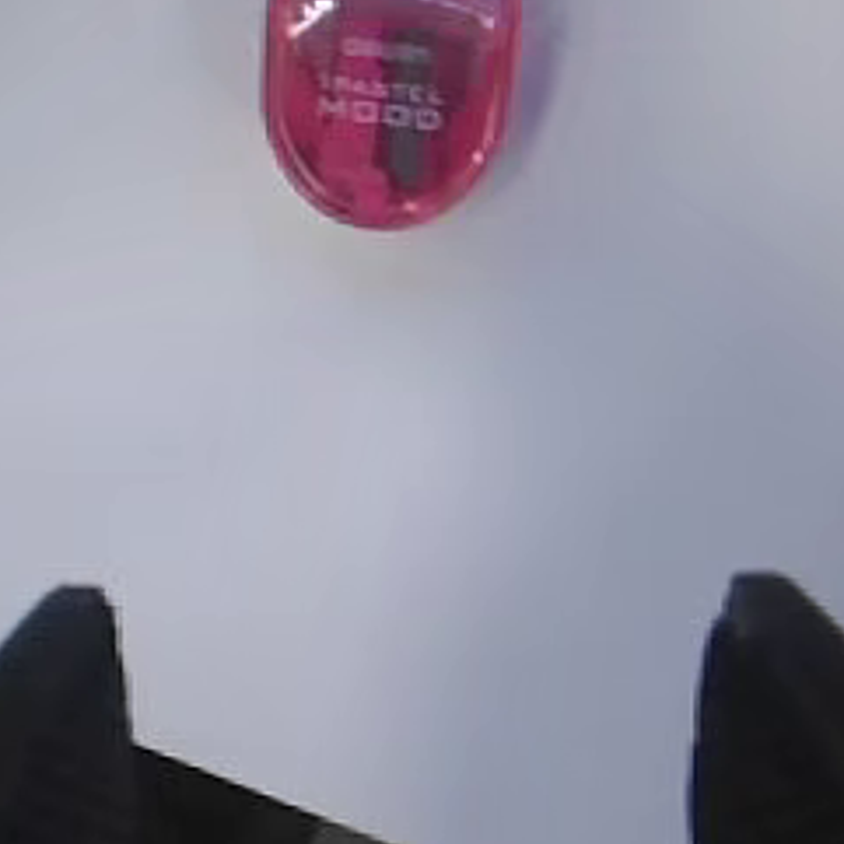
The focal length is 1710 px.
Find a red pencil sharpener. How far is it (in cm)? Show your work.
Pixel: (390, 64)
Edges: (263, 74), (510, 98)
Size in the image = √((510 − 263)² + (98 − 74)²) = 248 px
Real size ≈ 3.6 cm
Depth = focal length × real size / size in the image = 1710 × 3.6 / 248 = 24.8 cm
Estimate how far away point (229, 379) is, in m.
0.28
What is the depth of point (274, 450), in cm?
28.2
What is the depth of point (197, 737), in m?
0.30
